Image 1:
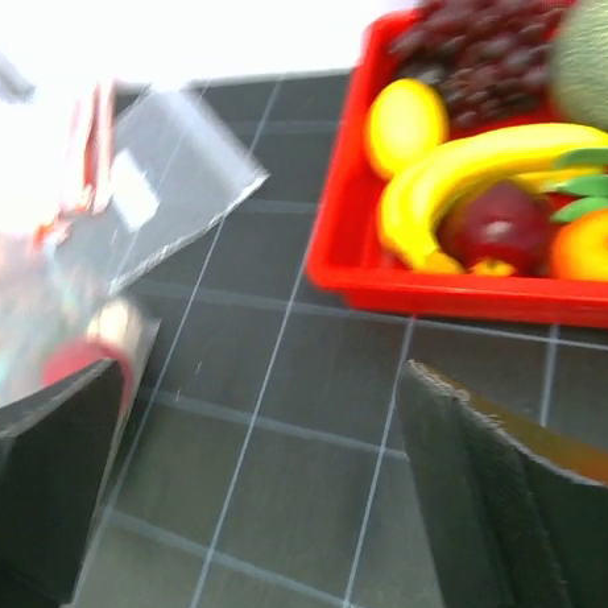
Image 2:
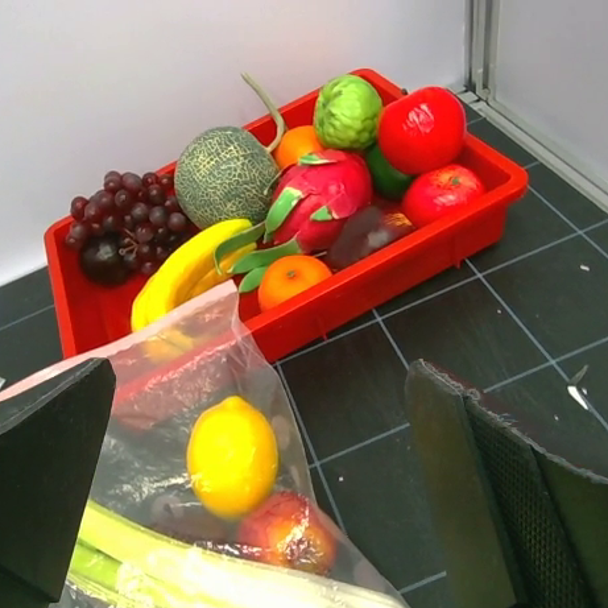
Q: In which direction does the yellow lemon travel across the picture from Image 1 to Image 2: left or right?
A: Left
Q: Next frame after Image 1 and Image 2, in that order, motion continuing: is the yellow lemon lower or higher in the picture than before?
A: Lower
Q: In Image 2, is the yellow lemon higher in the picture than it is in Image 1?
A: No
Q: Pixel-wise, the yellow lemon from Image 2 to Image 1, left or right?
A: Right
